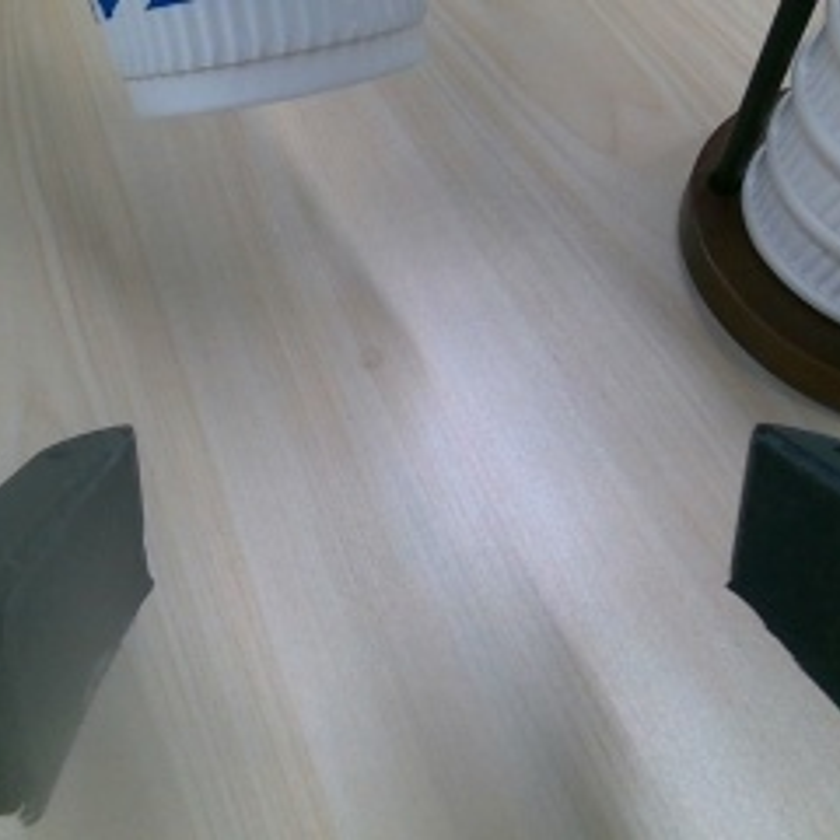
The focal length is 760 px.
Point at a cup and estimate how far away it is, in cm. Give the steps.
Location: (208, 54)
Edge pixels: (113, 57), (418, 57)
Apparent span = 418 - 113 = 305 px
Physical span ~ 5.2 cm
Distance = focal length * physical span / apparent span = 760 * 5.2 / 305 = 13.0 cm
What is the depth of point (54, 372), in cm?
18.7
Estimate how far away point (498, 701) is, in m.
0.141
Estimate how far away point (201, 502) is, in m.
0.166
